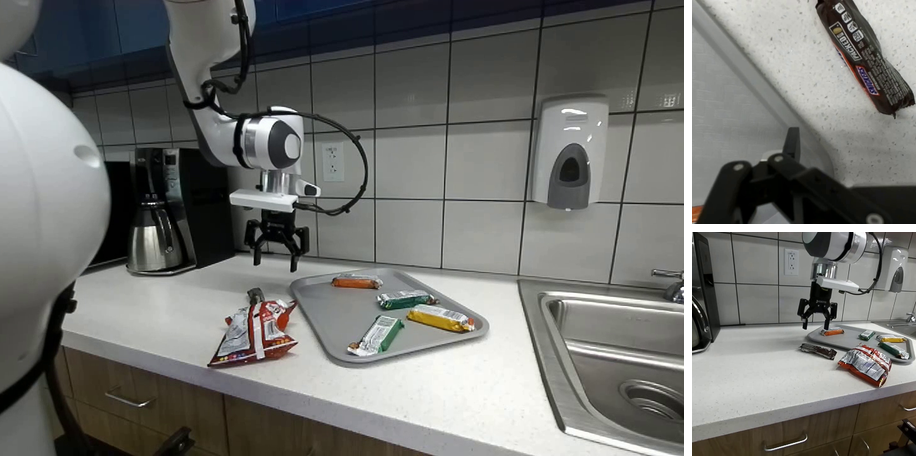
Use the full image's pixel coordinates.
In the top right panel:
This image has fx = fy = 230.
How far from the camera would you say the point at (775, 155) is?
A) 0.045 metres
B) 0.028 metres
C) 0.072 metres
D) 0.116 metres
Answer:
D
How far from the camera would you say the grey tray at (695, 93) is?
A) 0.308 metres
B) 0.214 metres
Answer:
B
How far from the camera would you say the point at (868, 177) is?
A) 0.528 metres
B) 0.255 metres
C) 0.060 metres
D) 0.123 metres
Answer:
B
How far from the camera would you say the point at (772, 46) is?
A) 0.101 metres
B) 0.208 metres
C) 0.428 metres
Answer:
B
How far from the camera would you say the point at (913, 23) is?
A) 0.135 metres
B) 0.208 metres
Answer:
B
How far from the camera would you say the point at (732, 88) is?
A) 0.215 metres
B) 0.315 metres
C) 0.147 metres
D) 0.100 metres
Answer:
A
